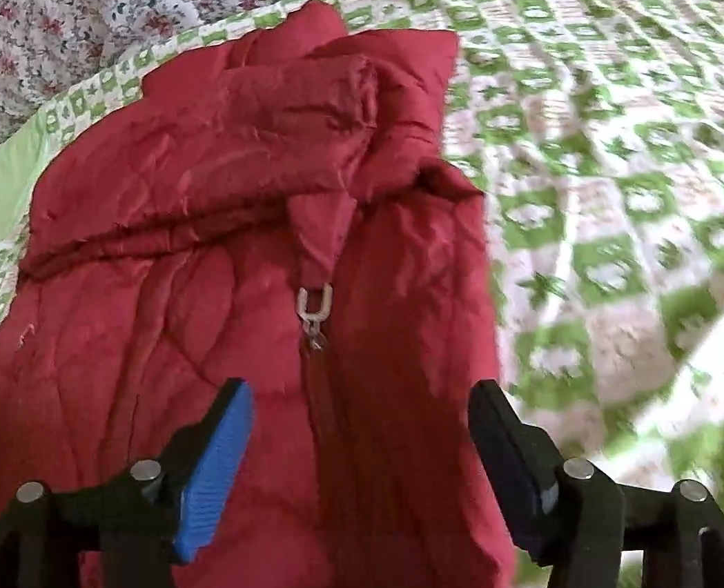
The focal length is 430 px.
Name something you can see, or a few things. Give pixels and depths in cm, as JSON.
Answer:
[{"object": "bedspread", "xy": [660, 217], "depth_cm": 20.5}]

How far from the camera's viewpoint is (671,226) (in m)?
0.20

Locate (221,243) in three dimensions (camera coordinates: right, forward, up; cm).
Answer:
(-9.7, 28.2, 3.5)

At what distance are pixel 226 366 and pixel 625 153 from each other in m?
0.28

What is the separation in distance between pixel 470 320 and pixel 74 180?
1.181 ft

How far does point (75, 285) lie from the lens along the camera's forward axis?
311 mm

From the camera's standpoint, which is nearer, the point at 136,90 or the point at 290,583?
the point at 290,583

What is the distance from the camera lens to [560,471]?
0.243 ft

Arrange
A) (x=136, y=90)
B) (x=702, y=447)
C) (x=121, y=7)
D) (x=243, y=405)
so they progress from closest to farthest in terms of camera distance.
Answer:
1. (x=243, y=405)
2. (x=702, y=447)
3. (x=121, y=7)
4. (x=136, y=90)

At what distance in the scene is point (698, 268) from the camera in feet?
0.58

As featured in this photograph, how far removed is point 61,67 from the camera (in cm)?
50.8

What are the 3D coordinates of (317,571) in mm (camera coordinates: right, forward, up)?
(-17, 142, -110)

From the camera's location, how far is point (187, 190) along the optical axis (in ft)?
0.88

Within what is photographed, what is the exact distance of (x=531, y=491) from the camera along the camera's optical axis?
0.07 m

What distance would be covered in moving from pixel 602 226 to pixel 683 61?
0.794 feet

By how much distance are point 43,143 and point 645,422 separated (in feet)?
2.85

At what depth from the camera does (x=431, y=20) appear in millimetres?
393
